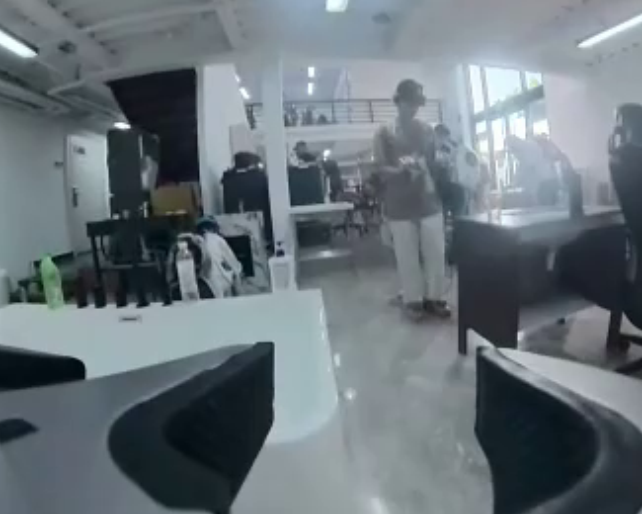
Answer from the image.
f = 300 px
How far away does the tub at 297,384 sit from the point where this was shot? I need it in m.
about 0.60m

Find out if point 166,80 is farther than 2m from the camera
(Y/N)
Y

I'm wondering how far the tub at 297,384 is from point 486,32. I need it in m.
about 4.41m

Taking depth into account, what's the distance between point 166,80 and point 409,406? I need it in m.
about 4.47m

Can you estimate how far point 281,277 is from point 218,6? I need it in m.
about 2.61m

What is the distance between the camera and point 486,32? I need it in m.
about 2.81m

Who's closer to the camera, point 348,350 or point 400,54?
point 348,350

